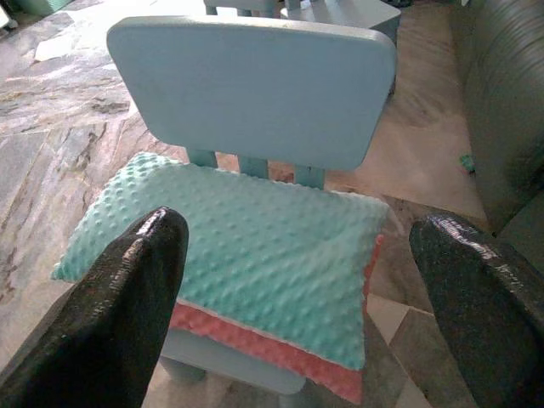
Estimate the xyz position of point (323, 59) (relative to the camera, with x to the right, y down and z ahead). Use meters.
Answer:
(0.061, -0.156, 0.379)

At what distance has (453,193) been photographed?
39.40 inches

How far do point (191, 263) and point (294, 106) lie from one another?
233 mm

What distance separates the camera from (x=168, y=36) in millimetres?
422

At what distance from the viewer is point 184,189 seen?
496mm

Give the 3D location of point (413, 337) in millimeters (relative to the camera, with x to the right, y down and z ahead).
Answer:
(338, 315, 798)

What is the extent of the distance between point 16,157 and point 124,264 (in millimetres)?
1573

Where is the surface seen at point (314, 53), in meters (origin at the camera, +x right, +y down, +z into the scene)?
(0.051, -0.162, 0.378)

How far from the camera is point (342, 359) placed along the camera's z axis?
1.259 ft

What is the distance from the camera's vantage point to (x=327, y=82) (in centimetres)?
39.8

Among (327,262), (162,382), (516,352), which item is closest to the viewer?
(516,352)

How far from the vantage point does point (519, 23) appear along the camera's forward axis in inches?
30.07

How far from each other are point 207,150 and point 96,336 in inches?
19.86

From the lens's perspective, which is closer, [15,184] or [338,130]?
[338,130]

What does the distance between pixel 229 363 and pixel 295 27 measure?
0.46m

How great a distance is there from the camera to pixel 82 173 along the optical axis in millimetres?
1231

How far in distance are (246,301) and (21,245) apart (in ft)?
3.26

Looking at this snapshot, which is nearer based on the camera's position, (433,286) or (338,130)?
(433,286)

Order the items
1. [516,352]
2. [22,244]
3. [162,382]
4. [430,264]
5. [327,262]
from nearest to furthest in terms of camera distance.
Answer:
[516,352]
[430,264]
[327,262]
[162,382]
[22,244]

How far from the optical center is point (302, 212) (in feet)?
1.48

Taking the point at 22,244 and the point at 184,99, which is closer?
the point at 184,99

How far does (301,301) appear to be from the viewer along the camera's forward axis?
0.39 metres

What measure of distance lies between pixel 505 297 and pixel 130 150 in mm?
1344
